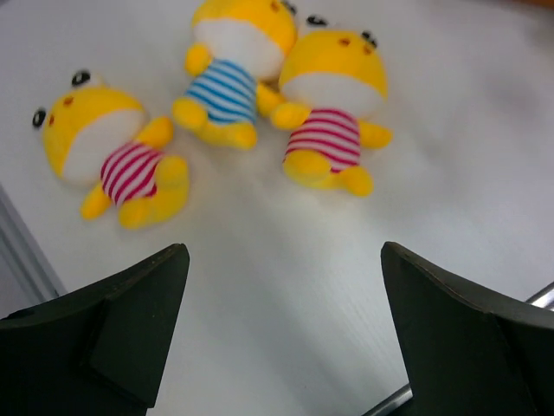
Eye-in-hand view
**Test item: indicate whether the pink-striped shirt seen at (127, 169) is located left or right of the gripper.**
left

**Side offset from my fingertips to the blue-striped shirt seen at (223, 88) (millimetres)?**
left: 65 mm

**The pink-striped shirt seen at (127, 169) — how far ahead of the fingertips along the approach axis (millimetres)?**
179 mm

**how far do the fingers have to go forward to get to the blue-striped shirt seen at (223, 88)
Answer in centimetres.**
24.8 cm

